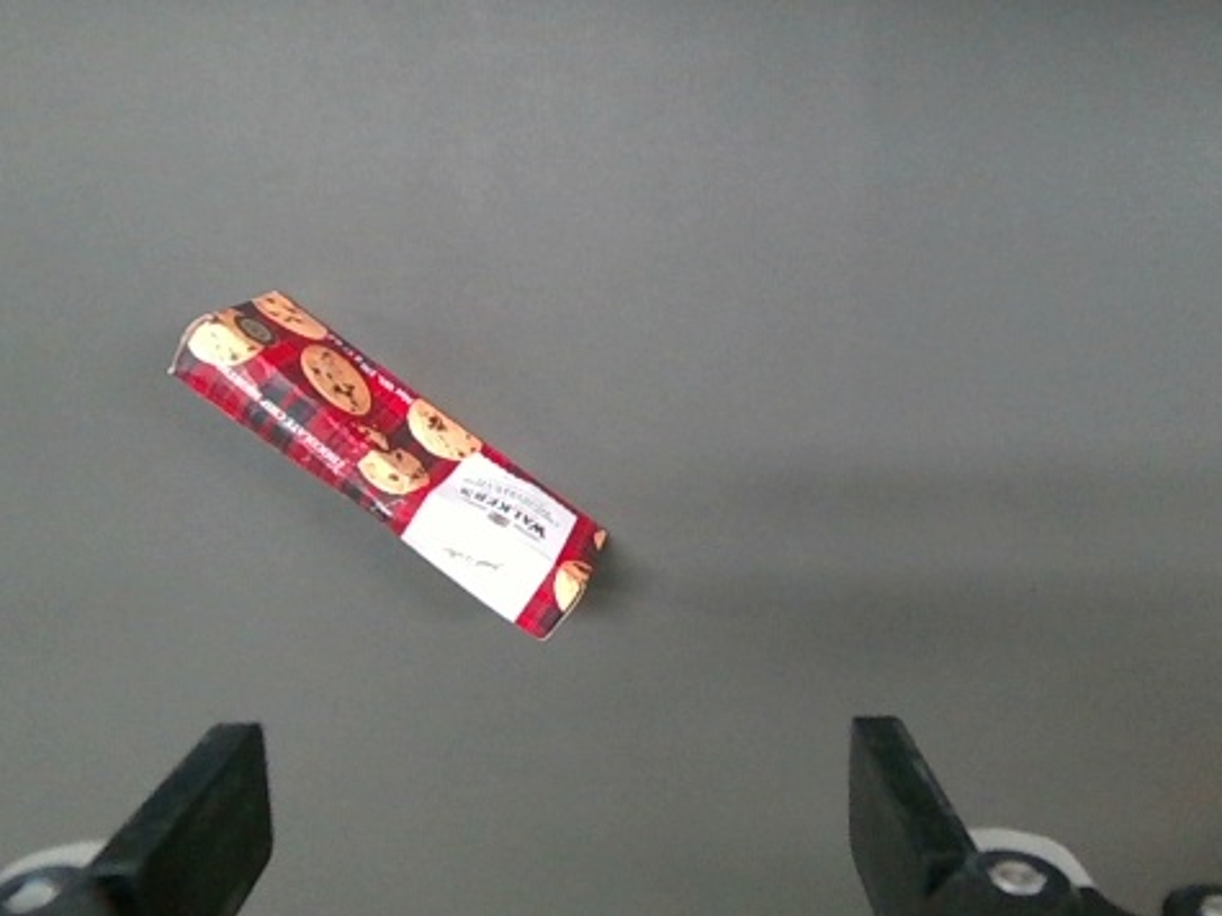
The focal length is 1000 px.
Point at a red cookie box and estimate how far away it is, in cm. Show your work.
Position in the image: (261, 358)
Opposite edges: (205, 317), (581, 592)
Apparent span = √((581 - 205)² + (592 - 317)²) = 466 px
Physical span ≈ 23.2 cm
Depth = focal length × physical span / apparent span = 1000 × 23.2 / 466 = 49.8 cm
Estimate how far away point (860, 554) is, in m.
0.569
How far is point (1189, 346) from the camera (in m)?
0.549
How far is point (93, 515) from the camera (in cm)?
56.2
